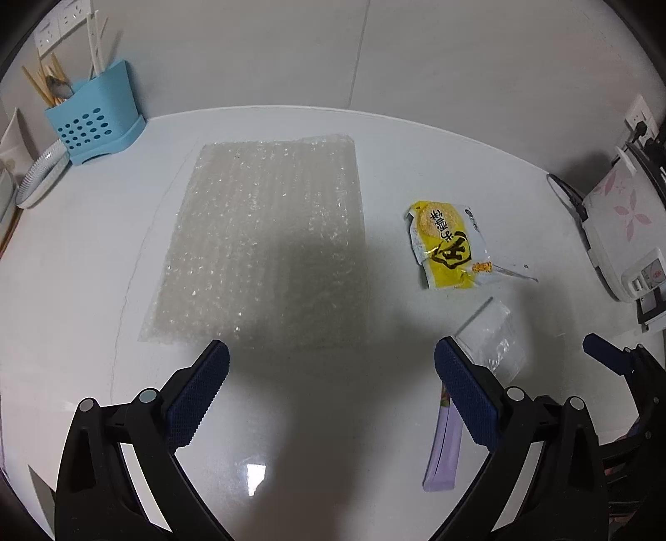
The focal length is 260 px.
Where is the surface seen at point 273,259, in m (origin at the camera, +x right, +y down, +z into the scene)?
(-0.046, -0.011, 0.201)

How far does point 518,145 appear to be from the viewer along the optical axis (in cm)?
31.4

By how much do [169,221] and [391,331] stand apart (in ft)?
0.73

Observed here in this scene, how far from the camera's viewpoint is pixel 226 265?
0.638ft

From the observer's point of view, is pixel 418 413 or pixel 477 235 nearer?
pixel 418 413

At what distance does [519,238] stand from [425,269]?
16.8 centimetres

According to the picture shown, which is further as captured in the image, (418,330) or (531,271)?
(531,271)

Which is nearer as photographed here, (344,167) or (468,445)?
(468,445)

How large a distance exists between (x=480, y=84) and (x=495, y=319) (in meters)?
0.31

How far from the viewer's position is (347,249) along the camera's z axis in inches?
8.35

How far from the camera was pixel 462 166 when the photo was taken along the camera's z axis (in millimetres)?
289

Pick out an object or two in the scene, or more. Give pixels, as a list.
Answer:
- white counter (83, 271)

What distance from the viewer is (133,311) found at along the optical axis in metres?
0.17

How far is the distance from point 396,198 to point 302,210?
96mm

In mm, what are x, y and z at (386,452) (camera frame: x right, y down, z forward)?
(40, 128, 147)

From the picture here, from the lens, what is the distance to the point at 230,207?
0.718ft

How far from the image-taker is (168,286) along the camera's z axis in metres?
0.18

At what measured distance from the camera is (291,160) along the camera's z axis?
0.25m
